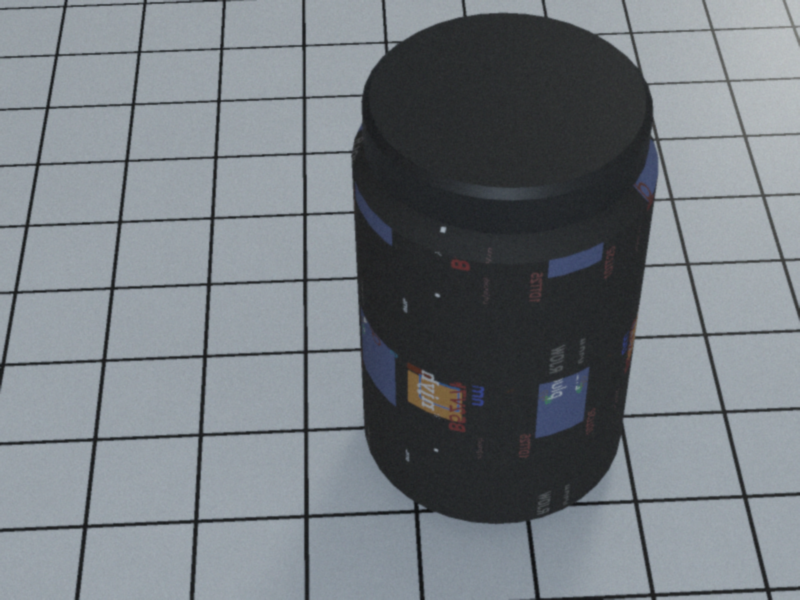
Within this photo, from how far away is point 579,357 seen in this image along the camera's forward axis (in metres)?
0.41

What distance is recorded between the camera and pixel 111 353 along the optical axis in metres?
0.51

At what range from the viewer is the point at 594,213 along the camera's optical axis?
1.233 feet

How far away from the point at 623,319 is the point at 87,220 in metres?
0.22

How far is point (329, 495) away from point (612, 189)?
5.75 inches

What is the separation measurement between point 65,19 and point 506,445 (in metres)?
0.31

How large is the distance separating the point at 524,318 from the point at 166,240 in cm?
19.4

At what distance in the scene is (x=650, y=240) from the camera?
1.779 ft

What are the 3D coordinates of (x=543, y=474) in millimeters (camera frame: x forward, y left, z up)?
(439, -41, -49)

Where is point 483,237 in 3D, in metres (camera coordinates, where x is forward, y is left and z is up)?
(0.376, -0.020, 0.015)

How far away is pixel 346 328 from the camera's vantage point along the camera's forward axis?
0.52m

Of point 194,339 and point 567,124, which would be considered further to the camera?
point 194,339

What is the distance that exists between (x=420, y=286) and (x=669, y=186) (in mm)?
197

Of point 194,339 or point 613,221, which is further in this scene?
point 194,339

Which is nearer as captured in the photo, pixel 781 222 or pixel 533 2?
pixel 781 222

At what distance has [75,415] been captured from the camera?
49.1cm

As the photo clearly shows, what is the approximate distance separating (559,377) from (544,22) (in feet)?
0.31

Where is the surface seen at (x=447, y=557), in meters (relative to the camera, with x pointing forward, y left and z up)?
(0.452, -0.014, -0.075)

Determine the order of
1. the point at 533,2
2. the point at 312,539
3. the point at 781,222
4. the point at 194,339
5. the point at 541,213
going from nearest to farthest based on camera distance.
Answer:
1. the point at 541,213
2. the point at 312,539
3. the point at 194,339
4. the point at 781,222
5. the point at 533,2

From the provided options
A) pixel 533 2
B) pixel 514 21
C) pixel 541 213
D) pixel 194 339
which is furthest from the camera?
pixel 533 2

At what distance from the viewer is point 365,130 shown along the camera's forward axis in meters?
0.39

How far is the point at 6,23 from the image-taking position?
634 mm

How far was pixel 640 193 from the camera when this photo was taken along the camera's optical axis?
0.39 metres
